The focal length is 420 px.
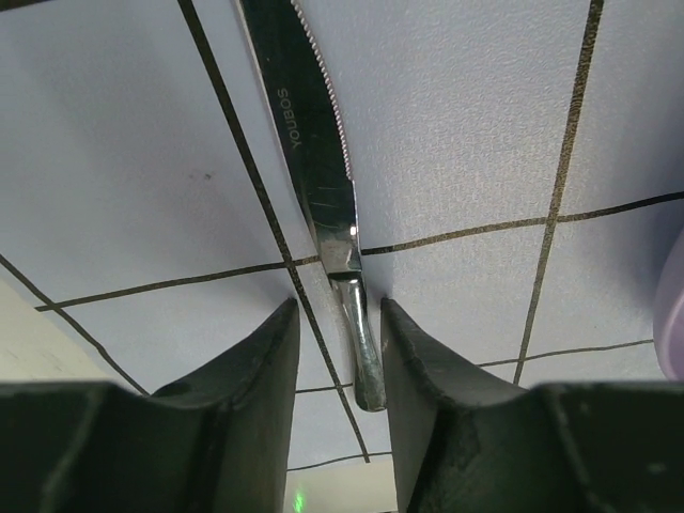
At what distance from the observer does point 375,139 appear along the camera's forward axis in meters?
0.105

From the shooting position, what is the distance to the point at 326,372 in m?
0.182

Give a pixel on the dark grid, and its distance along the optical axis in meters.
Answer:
(561,171), 0.115 meters

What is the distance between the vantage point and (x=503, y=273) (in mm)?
143

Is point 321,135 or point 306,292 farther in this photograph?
point 306,292

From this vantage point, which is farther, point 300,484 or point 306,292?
point 300,484

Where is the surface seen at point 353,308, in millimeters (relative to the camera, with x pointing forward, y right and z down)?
(146, 3, 18)

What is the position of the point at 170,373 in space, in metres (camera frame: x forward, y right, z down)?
(0.175, -0.074, 0.049)

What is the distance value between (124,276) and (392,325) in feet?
0.287

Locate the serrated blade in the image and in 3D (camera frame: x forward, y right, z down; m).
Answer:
(321, 160), at (0.107, -0.006, -0.025)

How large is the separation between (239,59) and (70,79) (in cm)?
3.8

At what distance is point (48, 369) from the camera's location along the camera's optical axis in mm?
169

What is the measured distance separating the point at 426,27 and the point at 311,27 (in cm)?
2.4

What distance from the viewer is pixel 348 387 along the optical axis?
0.630 ft

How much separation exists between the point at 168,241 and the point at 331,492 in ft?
0.826

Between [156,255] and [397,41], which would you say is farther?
[156,255]

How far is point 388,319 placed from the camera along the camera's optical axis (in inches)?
4.85

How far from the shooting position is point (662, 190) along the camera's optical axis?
12.2cm

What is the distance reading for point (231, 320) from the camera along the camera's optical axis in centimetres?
15.3
